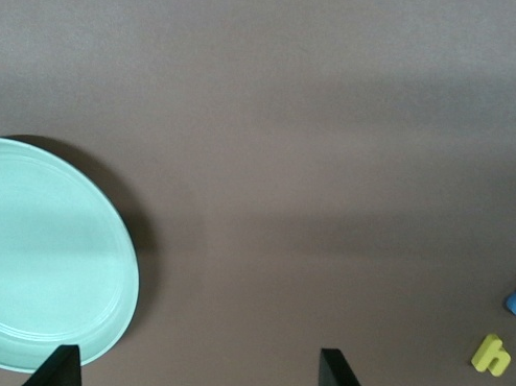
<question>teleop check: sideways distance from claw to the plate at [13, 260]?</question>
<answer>6.6 inches to the left</answer>
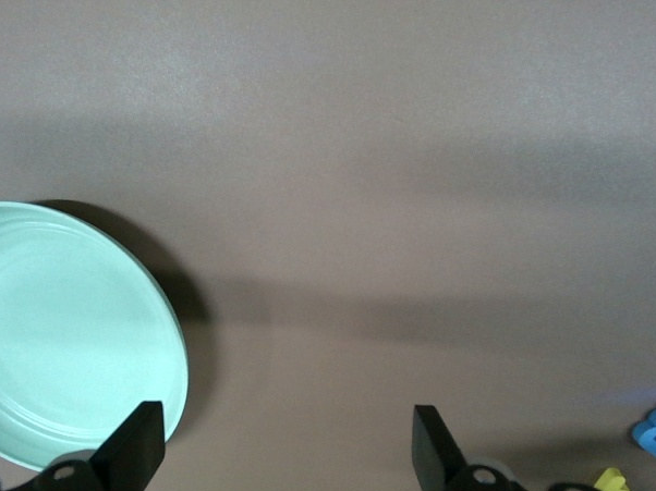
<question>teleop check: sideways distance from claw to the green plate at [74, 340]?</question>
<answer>6.3 inches to the left</answer>
